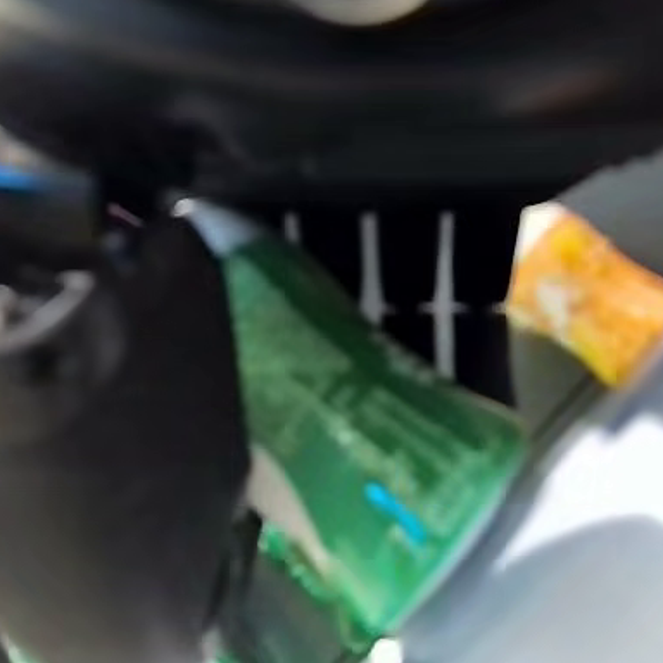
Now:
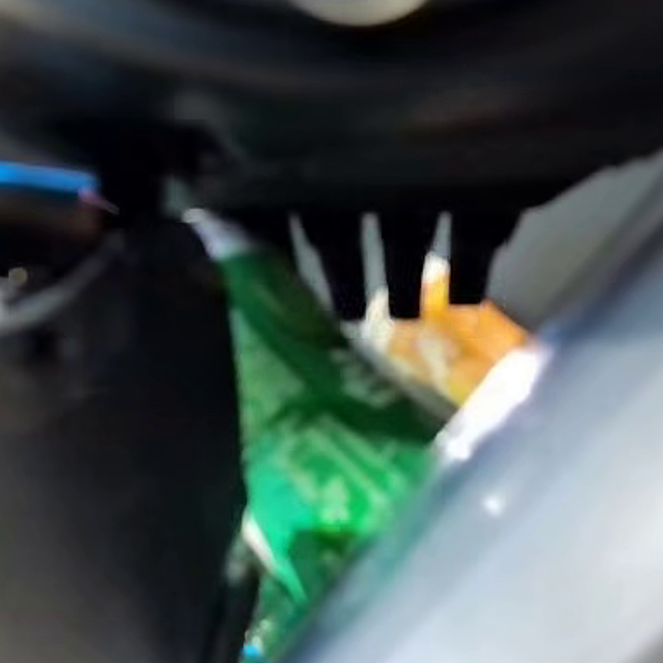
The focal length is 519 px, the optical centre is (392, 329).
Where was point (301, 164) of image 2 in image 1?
on the gripper
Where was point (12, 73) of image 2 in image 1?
on the gripper
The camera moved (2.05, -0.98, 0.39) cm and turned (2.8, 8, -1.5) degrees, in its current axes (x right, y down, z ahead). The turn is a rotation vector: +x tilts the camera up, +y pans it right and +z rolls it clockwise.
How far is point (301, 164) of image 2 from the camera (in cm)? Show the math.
Match in image 1: it moves with the camera, so can't triangulate
Depth ≈ 6.0 cm
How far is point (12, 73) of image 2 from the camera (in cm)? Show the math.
Match in image 1: it moves with the camera, so can't triangulate
Depth ≈ 4.8 cm
